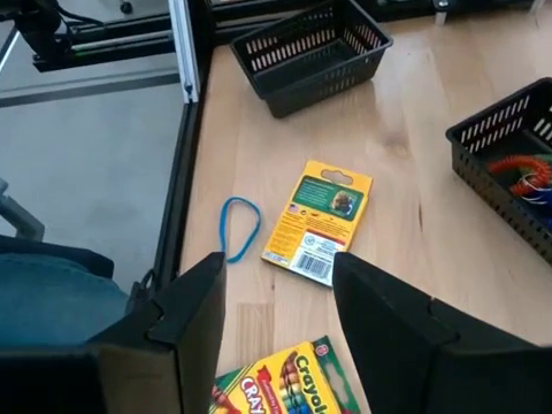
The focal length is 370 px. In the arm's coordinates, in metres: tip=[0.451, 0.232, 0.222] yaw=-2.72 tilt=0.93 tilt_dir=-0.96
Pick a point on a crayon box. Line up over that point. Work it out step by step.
Crayon box: pixel (280, 384)
Where the gripper would land: (328, 371)
Gap right in the picture: about -0.039 m
Gap up in the picture: about -0.010 m
Picture right, in the arm's axes = (cos(yaw), sin(yaw)) = (cos(-2.72), sin(-2.72)) = (-0.912, -0.409)
Picture up, in the arm's axes = (-sin(yaw), cos(yaw)) = (0.409, -0.912)
Move = gap right * picture right + gap up * picture up = -0.039 * (-0.912, -0.409) + (-0.010) * (0.409, -0.912) = (0.031, 0.025) m
Goal = tip + move = (0.451, 0.232) + (0.031, 0.025) = (0.482, 0.257) m
Length of the move = sqrt(0.031^2 + 0.025^2) = 0.040 m
Lined up before the move (within 0.02 m)? 0.040 >= 0.02, so no
